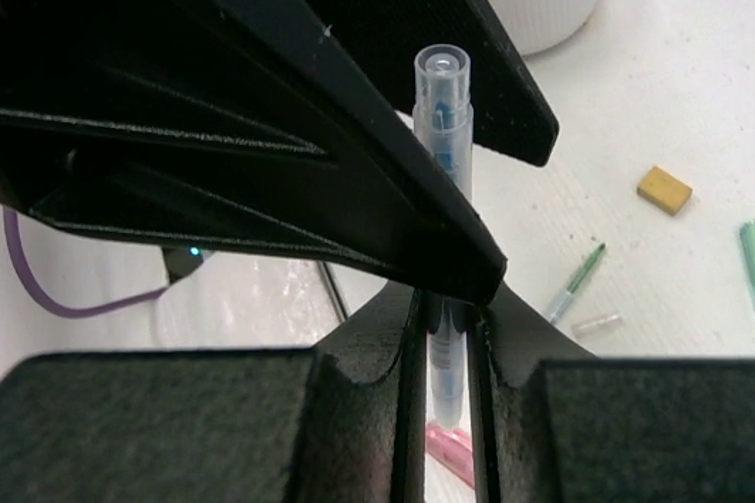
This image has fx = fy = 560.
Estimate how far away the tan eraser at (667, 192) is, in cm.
37.7
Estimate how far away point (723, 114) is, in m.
0.430
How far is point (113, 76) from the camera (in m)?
0.072
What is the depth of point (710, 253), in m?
0.387
